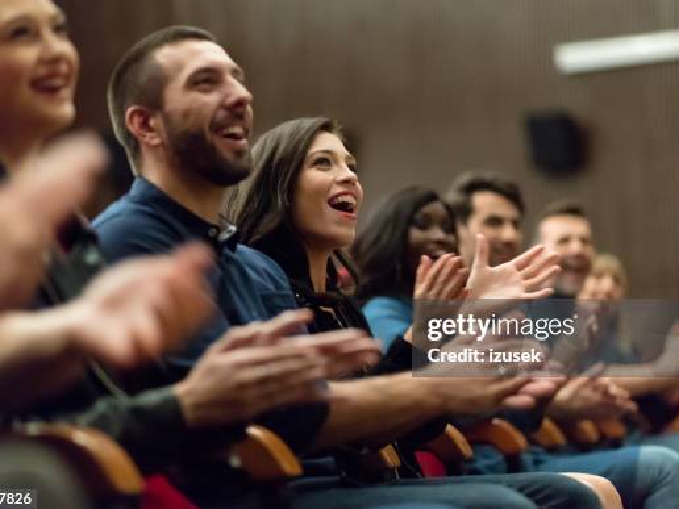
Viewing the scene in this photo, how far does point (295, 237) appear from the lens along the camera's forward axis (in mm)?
3848

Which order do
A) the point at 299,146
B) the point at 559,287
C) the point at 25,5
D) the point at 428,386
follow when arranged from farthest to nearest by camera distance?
the point at 559,287 > the point at 299,146 > the point at 428,386 > the point at 25,5

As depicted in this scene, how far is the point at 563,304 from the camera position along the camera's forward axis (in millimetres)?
4692

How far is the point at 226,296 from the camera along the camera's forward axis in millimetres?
3135

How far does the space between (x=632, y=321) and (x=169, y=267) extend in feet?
12.6

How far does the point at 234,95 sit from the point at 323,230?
609 millimetres

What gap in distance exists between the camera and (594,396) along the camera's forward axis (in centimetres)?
499

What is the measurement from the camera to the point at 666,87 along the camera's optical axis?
9.72 metres

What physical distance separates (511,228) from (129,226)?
2.99 meters

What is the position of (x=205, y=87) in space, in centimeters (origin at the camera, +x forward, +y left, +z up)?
(325, 20, 25)

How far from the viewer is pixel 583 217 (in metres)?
7.08

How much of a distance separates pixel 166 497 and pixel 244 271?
0.65 metres

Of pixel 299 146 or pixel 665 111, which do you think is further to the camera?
pixel 665 111

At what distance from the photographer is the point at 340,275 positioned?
4.15 metres

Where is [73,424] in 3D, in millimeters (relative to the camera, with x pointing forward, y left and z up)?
(2362, 288, -184)

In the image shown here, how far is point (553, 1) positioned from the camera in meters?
9.96

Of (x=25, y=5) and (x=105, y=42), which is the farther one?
(x=105, y=42)

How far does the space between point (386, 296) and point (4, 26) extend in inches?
88.5

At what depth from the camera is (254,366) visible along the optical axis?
7.76 ft

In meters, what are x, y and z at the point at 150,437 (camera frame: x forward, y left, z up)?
(2.40, 0.21, -0.20)

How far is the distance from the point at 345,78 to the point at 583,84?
51.3 inches

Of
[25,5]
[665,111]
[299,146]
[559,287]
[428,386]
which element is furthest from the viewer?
[665,111]

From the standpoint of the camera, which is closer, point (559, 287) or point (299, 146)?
point (299, 146)
